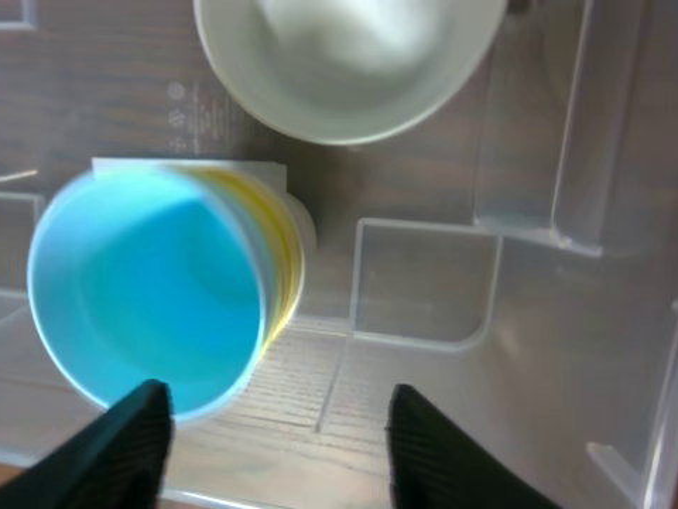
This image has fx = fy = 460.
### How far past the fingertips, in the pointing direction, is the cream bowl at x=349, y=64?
Roughly 0.179 m

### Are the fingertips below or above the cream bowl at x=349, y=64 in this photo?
Below

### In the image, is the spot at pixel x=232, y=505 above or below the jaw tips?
Below

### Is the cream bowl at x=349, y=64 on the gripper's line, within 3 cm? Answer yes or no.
No

